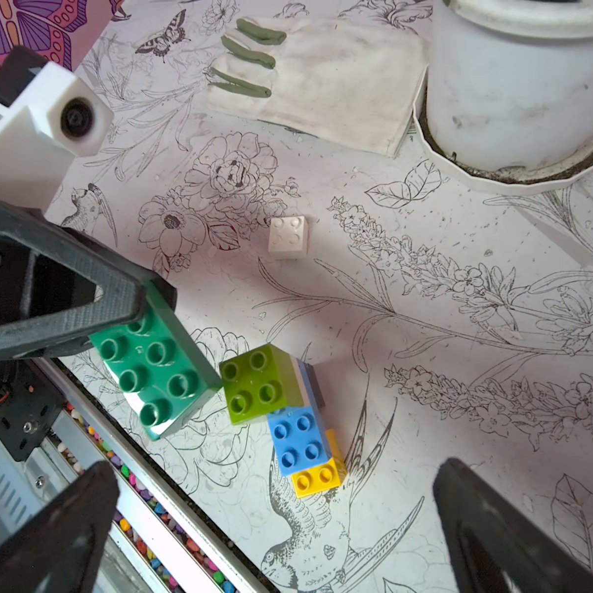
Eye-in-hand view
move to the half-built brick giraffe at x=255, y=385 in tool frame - 0.01 m to the left / 0.03 m down / 0.07 m forward
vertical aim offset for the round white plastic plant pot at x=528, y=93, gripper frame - 0.10 m up
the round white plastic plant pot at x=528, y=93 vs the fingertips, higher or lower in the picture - higher
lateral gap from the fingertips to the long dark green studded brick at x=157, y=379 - 0.05 m to the left
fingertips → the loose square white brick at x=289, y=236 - 0.23 m
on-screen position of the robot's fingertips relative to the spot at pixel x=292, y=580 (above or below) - above
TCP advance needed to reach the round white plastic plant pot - 0.17 m
